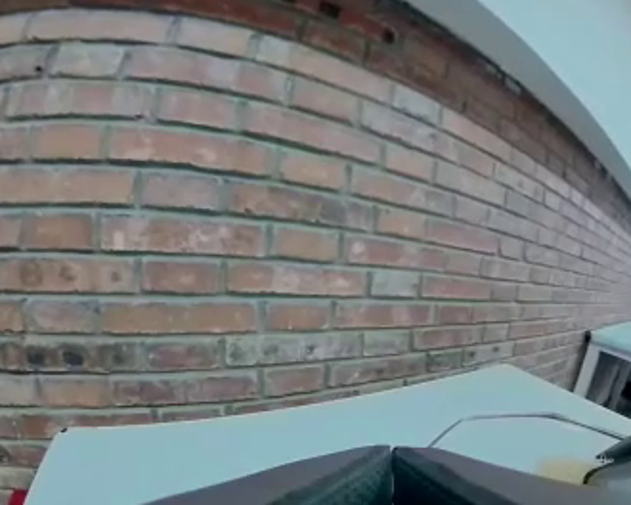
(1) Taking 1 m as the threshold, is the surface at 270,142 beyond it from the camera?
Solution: No
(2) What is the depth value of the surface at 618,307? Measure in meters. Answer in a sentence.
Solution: The scene depth at the surface at 618,307 is 1.056 m.
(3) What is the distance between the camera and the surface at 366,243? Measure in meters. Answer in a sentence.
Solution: The camera sees the surface at 366,243 at a depth of 0.503 m.
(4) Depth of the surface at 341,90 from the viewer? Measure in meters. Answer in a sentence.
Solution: The depth of the surface at 341,90 is 0.467 m.
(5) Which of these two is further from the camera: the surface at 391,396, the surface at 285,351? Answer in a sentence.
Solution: Of the surface at 391,396 and the surface at 285,351, the one farther from the camera is the surface at 285,351.
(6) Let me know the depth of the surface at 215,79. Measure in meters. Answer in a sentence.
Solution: By my estimate, the surface at 215,79 is 0.407 m from the camera.
